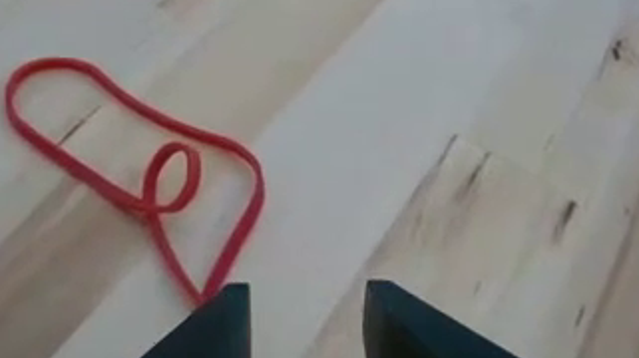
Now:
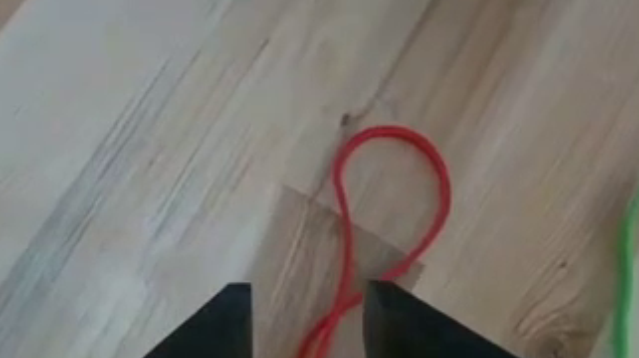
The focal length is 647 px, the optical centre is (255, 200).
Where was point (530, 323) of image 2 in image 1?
out of view
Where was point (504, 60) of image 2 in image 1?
out of view
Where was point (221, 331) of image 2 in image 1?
on the gripper
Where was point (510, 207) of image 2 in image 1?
out of view
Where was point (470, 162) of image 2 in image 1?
out of view
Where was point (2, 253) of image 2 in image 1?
out of view
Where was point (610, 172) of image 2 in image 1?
out of view
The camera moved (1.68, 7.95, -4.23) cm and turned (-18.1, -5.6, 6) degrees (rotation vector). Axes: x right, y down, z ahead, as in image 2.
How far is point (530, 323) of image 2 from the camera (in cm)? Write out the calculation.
Same point in image 1: out of view, so can't triangulate
Depth ≈ 15.5 cm
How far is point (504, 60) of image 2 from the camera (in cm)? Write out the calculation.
Same point in image 1: out of view, so can't triangulate
Depth ≈ 17.3 cm
